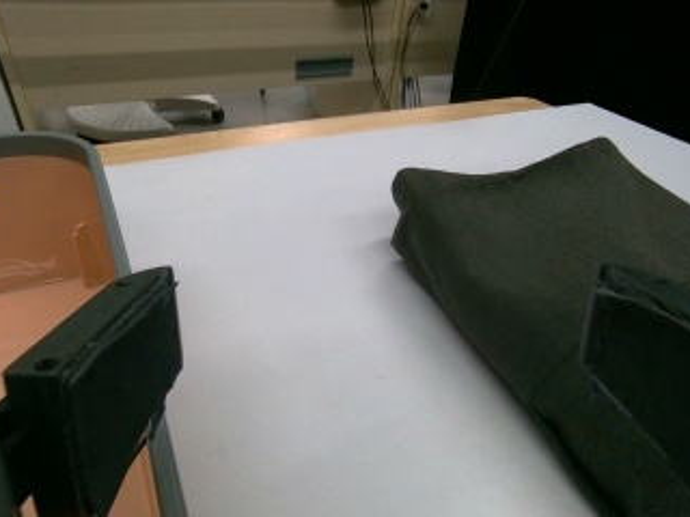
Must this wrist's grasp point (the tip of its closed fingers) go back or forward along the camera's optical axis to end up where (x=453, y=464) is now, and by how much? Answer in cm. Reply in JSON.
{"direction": "forward", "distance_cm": 8.9}

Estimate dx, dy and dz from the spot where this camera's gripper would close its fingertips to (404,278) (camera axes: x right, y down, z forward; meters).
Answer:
(0.032, 0.006, 0.188)

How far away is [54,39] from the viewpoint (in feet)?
3.795

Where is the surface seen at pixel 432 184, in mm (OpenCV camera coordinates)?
(54, -46, 292)

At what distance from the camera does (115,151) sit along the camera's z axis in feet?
1.490

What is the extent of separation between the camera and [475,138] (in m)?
0.507

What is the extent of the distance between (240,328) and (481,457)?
136 mm

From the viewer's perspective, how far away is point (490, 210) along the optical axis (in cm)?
27.8

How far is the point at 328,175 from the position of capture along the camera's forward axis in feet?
1.342

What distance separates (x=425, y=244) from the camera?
27.3cm

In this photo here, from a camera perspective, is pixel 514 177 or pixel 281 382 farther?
pixel 514 177

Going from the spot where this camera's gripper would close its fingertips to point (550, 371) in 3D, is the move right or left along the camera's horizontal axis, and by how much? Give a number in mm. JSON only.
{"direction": "right", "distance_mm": 86}

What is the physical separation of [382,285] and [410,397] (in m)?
0.084

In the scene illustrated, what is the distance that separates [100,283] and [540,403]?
0.239 m

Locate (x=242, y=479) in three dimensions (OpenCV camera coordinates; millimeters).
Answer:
(-42, 90, 188)

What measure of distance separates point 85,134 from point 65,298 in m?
1.699

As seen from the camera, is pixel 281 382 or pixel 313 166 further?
pixel 313 166

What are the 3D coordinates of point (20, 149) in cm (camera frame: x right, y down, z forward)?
(-16.0, -5.4, 22.4)

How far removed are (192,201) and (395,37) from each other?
1453mm

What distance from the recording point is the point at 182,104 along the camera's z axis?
2.013 meters

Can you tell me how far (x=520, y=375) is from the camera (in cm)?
22.0

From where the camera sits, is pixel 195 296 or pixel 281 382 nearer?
pixel 281 382

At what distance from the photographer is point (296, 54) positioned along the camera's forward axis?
4.862ft

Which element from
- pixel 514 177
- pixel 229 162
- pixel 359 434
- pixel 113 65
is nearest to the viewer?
pixel 359 434

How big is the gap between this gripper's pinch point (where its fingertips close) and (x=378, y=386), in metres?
0.132

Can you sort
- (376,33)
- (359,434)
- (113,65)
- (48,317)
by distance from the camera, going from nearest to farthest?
1. (359,434)
2. (48,317)
3. (113,65)
4. (376,33)

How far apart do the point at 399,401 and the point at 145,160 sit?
34.8cm
